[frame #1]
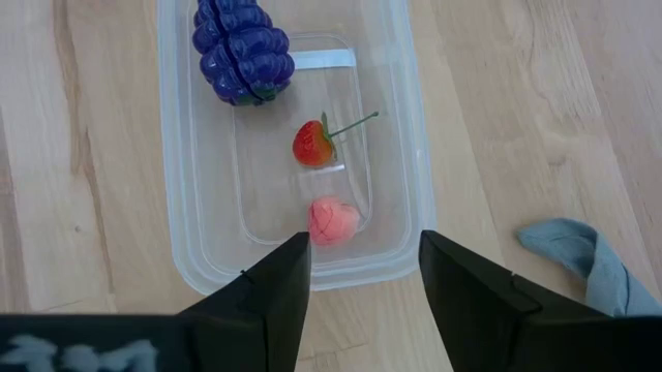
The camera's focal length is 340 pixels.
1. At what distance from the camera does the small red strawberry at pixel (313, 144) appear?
18.9 cm.
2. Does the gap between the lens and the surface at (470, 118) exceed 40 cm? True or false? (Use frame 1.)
False.
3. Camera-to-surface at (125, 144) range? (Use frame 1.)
20.3 cm.
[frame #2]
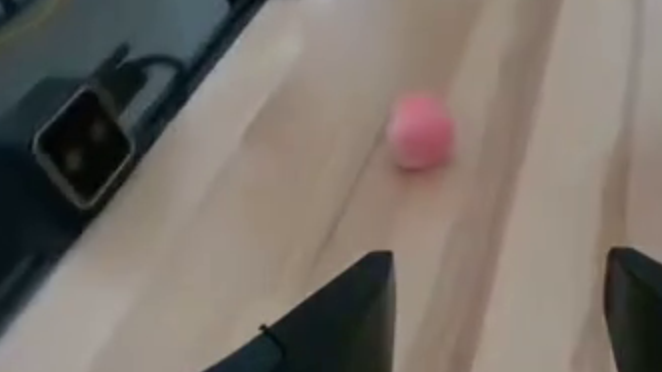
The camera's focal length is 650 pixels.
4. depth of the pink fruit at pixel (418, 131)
28.5 cm.
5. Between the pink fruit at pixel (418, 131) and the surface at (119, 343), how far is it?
14.7 cm.
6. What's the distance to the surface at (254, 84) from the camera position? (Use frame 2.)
36.0 cm.
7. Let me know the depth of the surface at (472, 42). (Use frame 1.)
22.2 cm.
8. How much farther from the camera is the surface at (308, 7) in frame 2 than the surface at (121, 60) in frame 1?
19.6 cm.
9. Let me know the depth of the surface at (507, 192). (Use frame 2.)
27.5 cm.
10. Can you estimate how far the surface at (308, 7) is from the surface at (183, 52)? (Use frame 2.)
8.0 cm.
